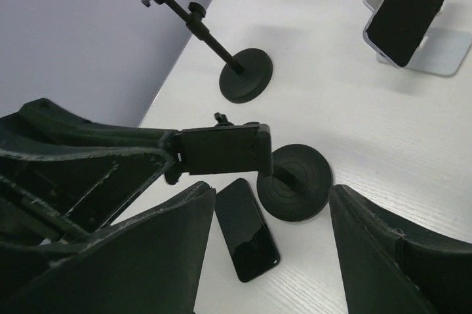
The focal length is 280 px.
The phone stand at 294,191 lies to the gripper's right.
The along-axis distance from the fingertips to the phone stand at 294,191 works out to 13.7 cm.
